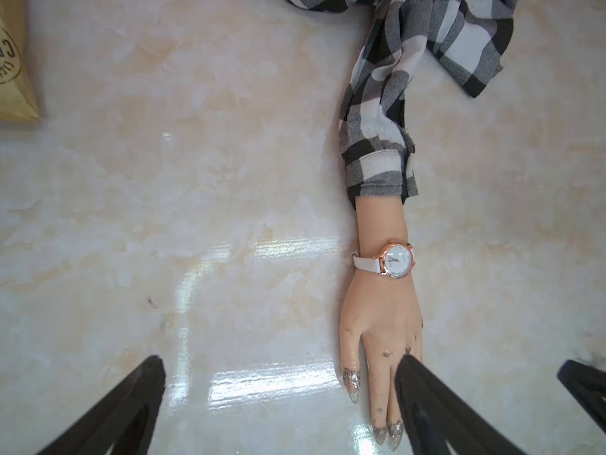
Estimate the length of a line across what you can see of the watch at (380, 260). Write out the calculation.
Real size ≈ 5.3 cm
Edges: (353, 260), (414, 260)
Apparent size = 414 - 353 = 61 px
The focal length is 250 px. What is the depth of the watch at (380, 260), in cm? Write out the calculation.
Distance from the camera = focal length · real size / apparent size = 250 · 5.3 / 61 = 21.7 cm
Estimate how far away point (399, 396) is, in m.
0.094
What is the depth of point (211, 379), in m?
0.238
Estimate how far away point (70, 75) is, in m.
0.238
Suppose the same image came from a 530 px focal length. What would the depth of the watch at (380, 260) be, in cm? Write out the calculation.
Distance from the camera = focal length · real size / apparent size = 530 · 5.3 / 61 = 46.0 cm
